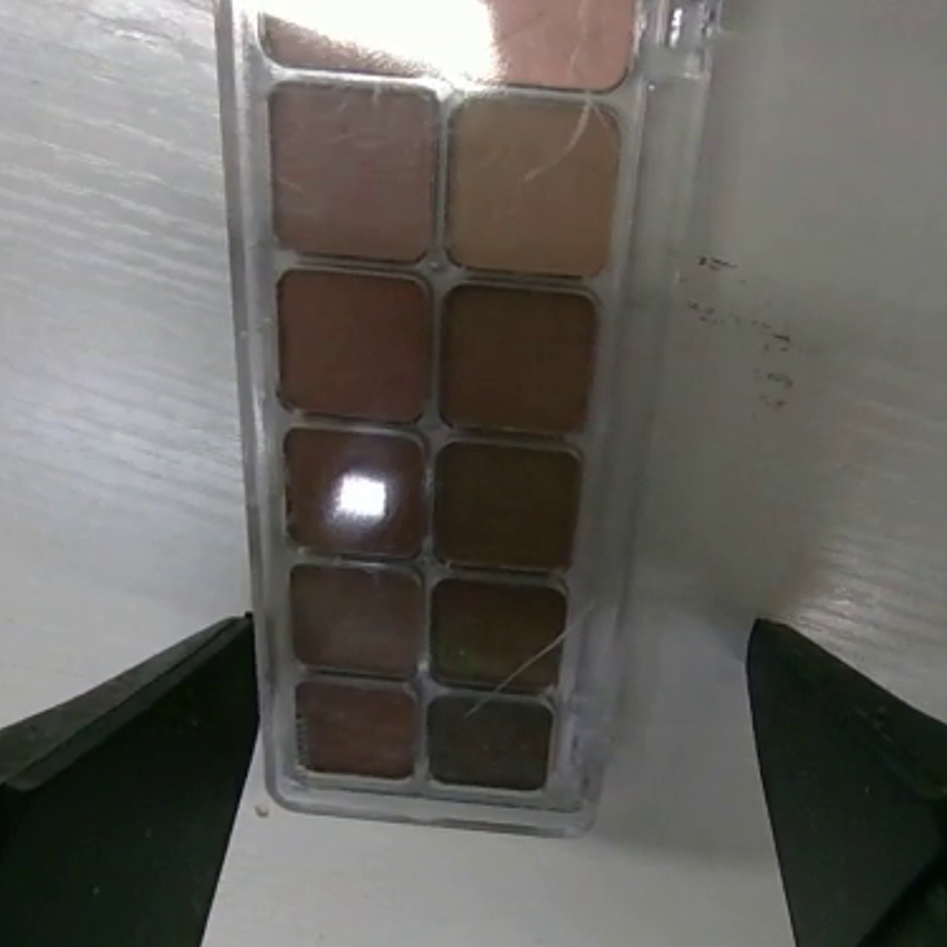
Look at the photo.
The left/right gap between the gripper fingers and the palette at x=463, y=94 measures 0.3 cm left.
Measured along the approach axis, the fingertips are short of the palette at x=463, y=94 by 2.8 cm.
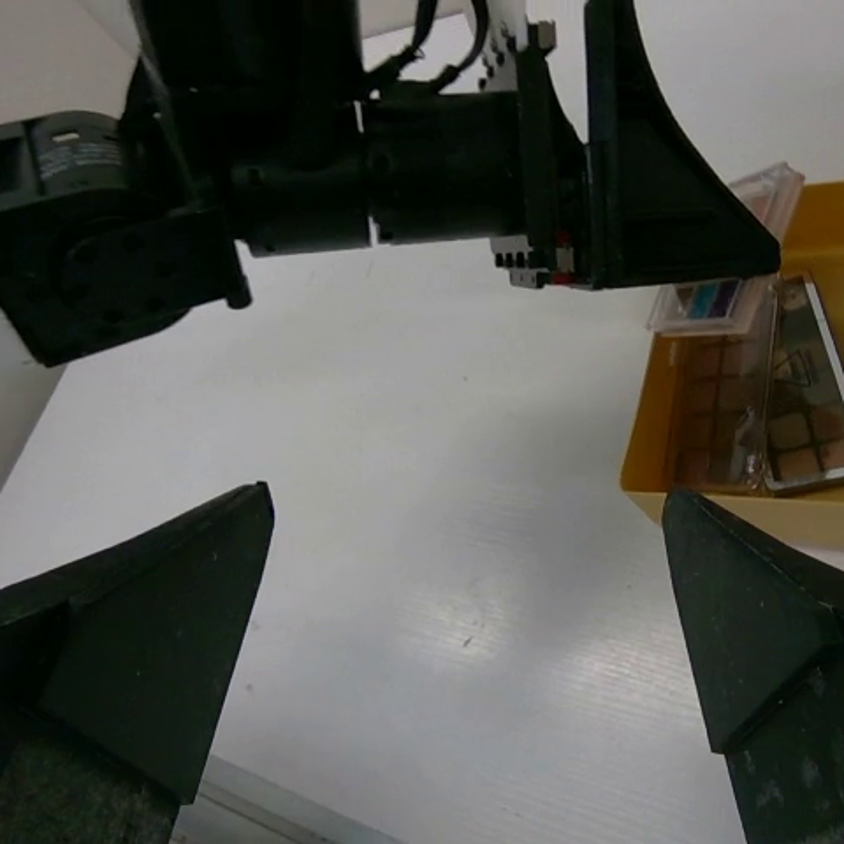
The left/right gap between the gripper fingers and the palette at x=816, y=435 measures 17.3 cm right.
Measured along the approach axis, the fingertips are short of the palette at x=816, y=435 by 14.1 cm.
